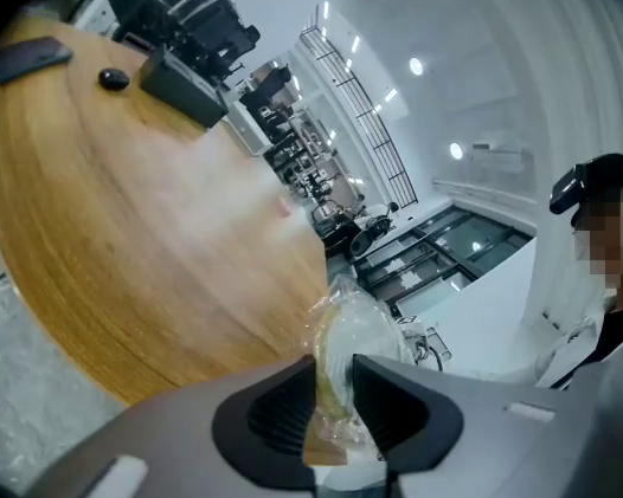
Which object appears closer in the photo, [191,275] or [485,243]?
[191,275]

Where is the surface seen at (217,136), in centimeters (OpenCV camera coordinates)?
(-33.0, -39.4, 55.2)

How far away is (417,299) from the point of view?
11.056 feet

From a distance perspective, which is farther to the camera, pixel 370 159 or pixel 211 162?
pixel 370 159

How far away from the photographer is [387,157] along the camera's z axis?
5.24 meters

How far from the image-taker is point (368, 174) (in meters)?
5.53

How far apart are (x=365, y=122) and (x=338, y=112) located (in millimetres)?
870

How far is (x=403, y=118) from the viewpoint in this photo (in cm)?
458.5

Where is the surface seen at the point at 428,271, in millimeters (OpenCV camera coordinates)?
(2763, 487, 3685)

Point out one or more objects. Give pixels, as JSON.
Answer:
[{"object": "table", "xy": [132, 226]}, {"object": "bag", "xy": [344, 319]}]

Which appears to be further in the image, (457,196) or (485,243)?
(457,196)

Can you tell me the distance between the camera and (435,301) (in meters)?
3.07

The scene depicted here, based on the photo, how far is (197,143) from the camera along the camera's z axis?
0.42m

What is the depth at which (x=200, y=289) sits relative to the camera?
0.22 meters

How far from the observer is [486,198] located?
3.45 m

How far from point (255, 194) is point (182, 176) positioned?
0.28 meters

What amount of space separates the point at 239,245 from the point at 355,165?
5.97 m

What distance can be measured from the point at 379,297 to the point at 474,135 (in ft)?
15.65
